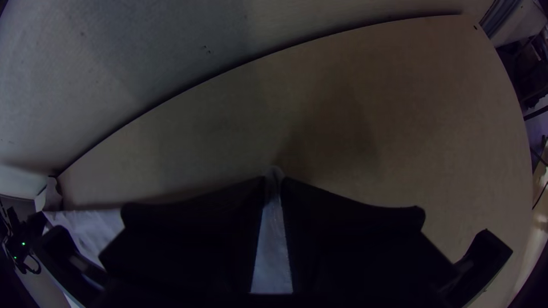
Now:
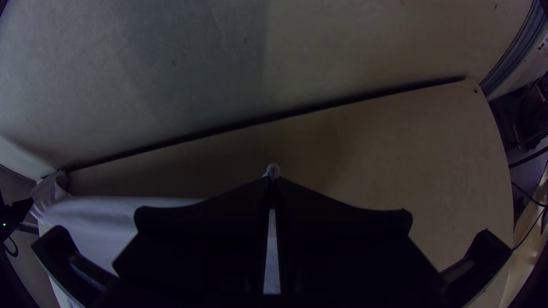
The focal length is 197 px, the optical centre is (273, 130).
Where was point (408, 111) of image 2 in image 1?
[395, 43]
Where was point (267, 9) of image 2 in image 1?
out of view
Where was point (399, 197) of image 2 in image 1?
[398, 160]
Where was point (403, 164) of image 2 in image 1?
[398, 113]
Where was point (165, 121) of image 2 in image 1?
[106, 103]
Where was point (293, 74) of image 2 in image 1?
[219, 9]
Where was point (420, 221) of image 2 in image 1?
[431, 193]
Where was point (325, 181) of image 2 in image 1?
[284, 145]
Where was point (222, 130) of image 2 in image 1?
[162, 100]
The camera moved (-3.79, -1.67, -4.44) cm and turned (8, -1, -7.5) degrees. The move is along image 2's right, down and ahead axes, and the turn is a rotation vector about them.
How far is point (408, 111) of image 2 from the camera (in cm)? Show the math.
Same point in image 1: (395, 43)
Lens distortion: too large to triangulate
Depth by eye ≈ 16.7 cm
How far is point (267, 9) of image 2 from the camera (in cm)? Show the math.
Same point in image 1: out of view, so can't triangulate
Depth by eye ≈ 9.6 cm
